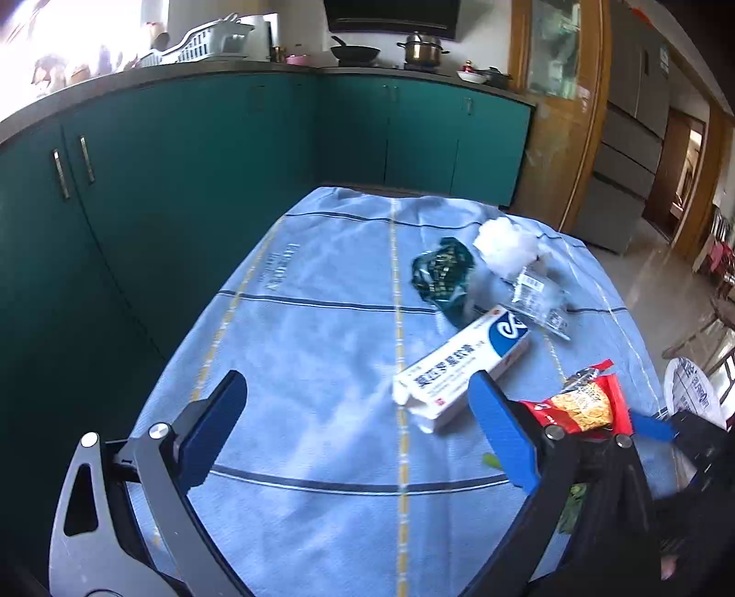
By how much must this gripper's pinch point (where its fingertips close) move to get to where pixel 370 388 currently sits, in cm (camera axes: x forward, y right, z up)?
(7.0, 1.1, -3.4)

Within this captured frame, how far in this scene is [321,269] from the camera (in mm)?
306

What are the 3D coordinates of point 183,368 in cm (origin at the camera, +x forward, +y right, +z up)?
(19.5, -14.1, -6.0)

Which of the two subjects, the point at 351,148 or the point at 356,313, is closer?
the point at 356,313

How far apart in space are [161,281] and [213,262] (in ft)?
0.78

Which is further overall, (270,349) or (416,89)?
(416,89)

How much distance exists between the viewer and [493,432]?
83 mm

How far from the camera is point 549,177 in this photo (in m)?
1.10

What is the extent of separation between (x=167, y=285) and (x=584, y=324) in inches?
32.61

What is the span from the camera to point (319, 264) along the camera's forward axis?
31.2 centimetres

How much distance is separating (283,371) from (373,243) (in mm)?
201

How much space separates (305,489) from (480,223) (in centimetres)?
39.5

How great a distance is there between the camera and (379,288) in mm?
286

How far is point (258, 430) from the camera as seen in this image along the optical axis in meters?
0.17

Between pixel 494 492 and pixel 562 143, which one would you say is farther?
pixel 562 143

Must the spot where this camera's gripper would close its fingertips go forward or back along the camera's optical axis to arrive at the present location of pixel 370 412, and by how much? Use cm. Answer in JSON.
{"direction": "forward", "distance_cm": 5.5}

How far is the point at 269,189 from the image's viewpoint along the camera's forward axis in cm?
109.6

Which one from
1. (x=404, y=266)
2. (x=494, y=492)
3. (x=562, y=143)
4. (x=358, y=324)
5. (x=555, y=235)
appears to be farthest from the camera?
(x=562, y=143)

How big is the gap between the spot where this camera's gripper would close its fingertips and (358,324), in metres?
0.12

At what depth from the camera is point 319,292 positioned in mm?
279

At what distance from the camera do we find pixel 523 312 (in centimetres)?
24.4

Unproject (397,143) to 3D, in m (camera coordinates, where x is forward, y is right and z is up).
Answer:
(1.493, 0.244, 0.904)

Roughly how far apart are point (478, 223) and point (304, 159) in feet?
4.26

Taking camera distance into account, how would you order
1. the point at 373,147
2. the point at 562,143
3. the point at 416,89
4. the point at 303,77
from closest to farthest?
1. the point at 562,143
2. the point at 303,77
3. the point at 416,89
4. the point at 373,147

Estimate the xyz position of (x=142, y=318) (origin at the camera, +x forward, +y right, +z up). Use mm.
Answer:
(522, -500, -53)

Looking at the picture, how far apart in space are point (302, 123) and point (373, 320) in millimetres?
1370

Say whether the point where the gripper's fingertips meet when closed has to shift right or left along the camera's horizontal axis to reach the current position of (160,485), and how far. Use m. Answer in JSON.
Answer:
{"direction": "left", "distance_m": 0.046}
